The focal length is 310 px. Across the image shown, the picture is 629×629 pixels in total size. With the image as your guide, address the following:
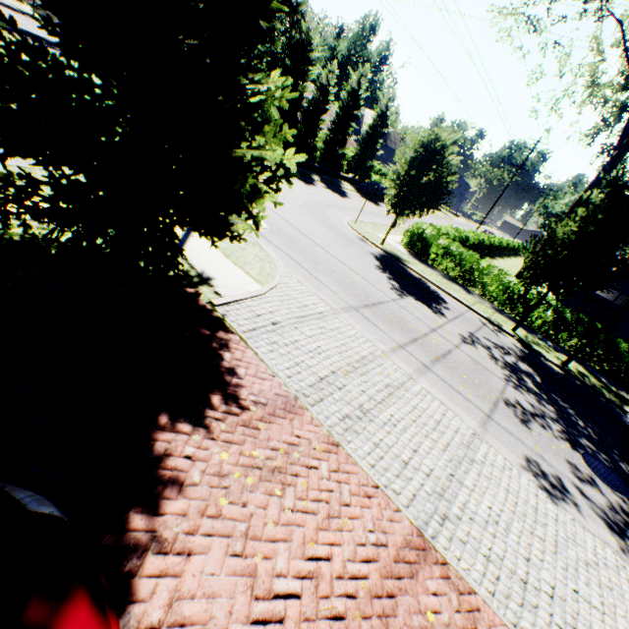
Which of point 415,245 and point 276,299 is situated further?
point 415,245

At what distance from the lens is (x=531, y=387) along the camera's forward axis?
34.1 feet

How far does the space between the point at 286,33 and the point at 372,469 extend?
3402cm

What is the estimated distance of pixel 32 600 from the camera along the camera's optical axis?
5.23ft

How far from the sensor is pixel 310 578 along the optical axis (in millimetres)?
3244

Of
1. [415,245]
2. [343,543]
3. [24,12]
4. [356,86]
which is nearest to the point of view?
[343,543]

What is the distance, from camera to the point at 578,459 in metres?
7.88

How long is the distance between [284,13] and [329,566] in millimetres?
7894

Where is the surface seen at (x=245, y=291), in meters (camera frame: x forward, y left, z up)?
(7.77, 1.71, 0.57)

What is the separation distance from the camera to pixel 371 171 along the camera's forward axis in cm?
4034

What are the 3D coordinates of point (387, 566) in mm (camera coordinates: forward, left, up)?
(3799, -884, -3045)

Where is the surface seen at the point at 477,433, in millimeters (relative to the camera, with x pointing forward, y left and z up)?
(6969, -3604, -2646)

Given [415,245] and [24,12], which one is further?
[24,12]

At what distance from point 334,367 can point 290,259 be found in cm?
520

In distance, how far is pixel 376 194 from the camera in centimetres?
3603

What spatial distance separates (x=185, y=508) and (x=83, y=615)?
61.2 inches

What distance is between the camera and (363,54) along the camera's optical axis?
7375 cm

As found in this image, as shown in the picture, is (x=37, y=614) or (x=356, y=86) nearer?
(x=37, y=614)

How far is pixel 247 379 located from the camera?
539 centimetres

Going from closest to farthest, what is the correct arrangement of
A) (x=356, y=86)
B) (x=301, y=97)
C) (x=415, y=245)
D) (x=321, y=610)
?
(x=321, y=610) → (x=415, y=245) → (x=301, y=97) → (x=356, y=86)

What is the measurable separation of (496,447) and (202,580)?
6.45 metres

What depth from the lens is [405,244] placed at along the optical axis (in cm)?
1978

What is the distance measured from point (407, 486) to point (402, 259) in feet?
45.7
